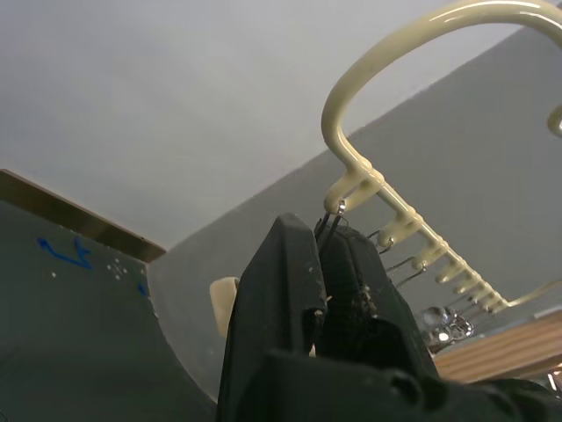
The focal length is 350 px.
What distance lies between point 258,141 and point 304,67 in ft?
0.607

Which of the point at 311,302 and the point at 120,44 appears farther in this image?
the point at 120,44

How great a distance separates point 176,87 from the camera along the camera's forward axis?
2.126ft

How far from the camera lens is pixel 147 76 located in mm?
619

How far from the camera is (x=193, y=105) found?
68.2cm

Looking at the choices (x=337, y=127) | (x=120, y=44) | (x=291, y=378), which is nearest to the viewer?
(x=291, y=378)

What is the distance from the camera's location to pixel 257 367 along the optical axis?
0.199ft

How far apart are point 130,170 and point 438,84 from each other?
68.8 centimetres

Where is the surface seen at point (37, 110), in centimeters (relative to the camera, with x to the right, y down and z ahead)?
(-42.2, -17.6, 60.1)

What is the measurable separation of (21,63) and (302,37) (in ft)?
1.540

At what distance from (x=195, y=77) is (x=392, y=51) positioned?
0.629 metres

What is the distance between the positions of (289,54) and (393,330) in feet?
2.214

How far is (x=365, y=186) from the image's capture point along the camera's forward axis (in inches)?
3.88

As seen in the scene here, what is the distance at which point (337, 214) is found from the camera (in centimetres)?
9.7

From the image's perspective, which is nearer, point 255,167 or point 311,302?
point 311,302

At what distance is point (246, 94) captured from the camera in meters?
0.695

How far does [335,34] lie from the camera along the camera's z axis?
0.652 metres

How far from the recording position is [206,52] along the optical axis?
24.34 inches

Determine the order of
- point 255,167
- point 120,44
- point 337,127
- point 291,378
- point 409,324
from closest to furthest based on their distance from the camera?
point 291,378 < point 409,324 < point 337,127 < point 120,44 < point 255,167

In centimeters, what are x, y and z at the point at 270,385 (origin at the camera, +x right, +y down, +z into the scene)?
(-0.1, 2.3, 4.6)

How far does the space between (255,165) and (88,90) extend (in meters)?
0.368

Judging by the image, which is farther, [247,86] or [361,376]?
[247,86]

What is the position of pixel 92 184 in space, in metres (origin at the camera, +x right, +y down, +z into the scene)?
(-0.397, -0.058, 0.736)
